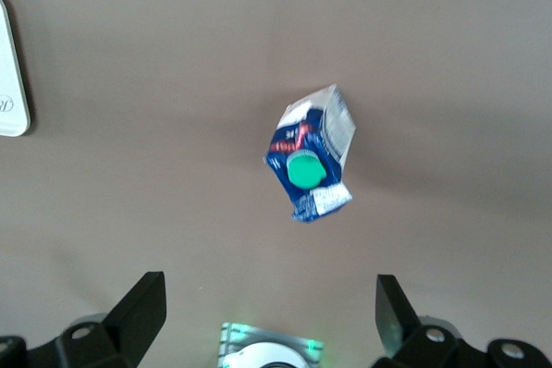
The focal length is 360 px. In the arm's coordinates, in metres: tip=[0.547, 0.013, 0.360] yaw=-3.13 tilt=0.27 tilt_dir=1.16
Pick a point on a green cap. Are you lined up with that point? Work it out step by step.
Green cap: at (307, 172)
Where the gripper would land: (305, 154)
Error right in the picture ≈ 0.002 m
Error up in the picture ≈ -0.017 m
Picture right, in the arm's axes = (cos(yaw), sin(yaw)) = (cos(-3.13), sin(-3.13)) = (-1.000, -0.012)
Picture up, in the arm's axes = (-sin(yaw), cos(yaw)) = (0.012, -1.000)
Move = error right × picture right + error up × picture up = 0.002 × (-1.000, -0.012) + (-0.017) × (0.012, -1.000) = (-0.002, 0.017) m
Goal = tip + move = (0.547, 0.013) + (-0.002, 0.017) = (0.545, 0.030) m
Distance to move = √((-0.002)² + 0.017²) = 0.017 m
Lined up (within 0.02 m)? 0.017 < 0.02, so yes
